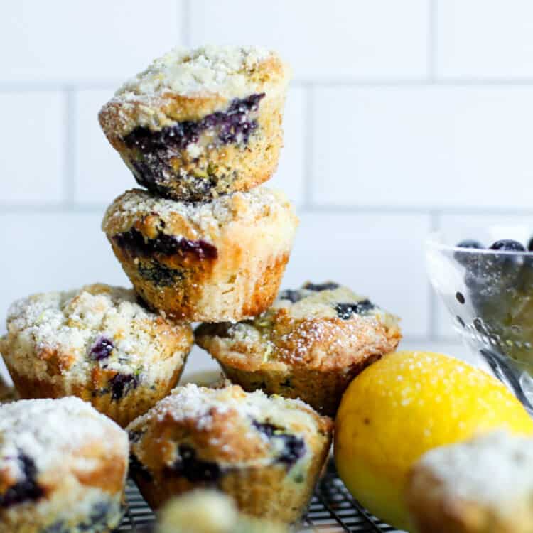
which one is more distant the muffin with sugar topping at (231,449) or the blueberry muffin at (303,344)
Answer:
the blueberry muffin
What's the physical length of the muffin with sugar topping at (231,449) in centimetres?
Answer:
roughly 6.6 cm
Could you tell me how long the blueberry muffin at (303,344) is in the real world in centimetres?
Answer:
roughly 7.2 cm
